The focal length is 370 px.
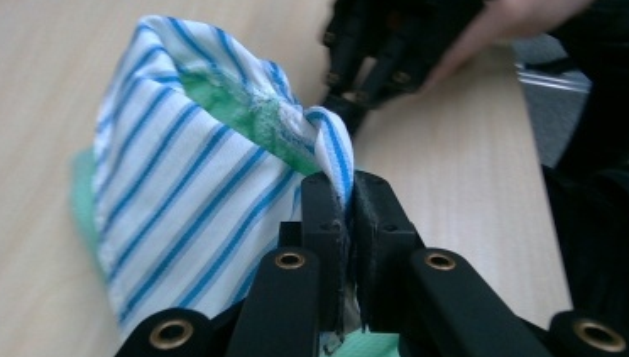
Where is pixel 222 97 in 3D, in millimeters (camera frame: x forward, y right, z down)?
(181, -46, -40)

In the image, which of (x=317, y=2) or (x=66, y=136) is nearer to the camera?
(x=66, y=136)

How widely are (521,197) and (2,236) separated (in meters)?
0.288

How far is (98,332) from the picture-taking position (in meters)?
0.163

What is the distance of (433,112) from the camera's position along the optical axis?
0.254 metres

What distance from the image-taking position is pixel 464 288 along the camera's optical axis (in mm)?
64

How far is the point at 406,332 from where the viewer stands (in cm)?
7.8

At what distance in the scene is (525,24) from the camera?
0.198 meters

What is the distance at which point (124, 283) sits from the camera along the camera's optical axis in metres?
0.162

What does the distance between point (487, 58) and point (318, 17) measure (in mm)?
140

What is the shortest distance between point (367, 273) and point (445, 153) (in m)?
0.175

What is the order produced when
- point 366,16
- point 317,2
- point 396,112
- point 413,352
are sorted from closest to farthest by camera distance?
point 413,352 < point 366,16 < point 396,112 < point 317,2

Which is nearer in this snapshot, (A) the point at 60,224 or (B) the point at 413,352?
(B) the point at 413,352

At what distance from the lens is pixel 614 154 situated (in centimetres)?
37.8

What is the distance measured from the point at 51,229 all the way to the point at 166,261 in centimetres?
8.4

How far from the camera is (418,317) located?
7.0 cm

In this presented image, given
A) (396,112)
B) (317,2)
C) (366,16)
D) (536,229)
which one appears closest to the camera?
(366,16)

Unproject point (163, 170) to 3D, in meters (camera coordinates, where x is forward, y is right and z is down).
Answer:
(0.157, -0.066, -0.004)

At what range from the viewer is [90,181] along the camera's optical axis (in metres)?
0.202

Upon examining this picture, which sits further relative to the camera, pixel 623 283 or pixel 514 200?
pixel 623 283

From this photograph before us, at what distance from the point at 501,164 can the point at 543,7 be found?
91mm

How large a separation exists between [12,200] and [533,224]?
11.47 inches

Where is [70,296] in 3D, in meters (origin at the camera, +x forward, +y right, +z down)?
(0.170, -0.116, 0.056)
